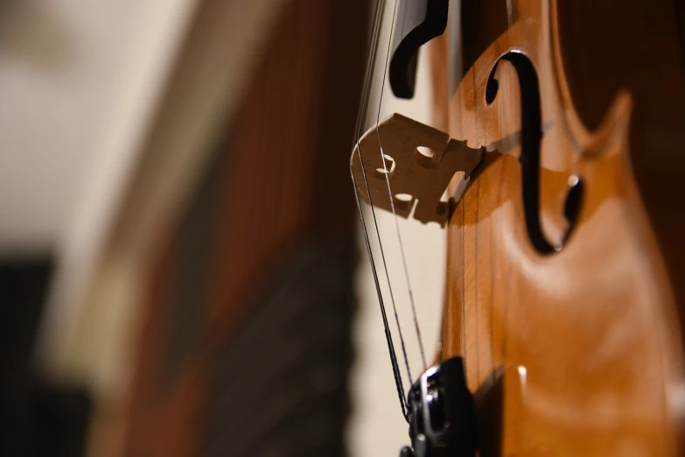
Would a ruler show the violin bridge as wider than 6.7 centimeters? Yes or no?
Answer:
no
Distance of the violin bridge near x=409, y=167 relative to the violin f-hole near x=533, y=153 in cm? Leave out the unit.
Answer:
4.5
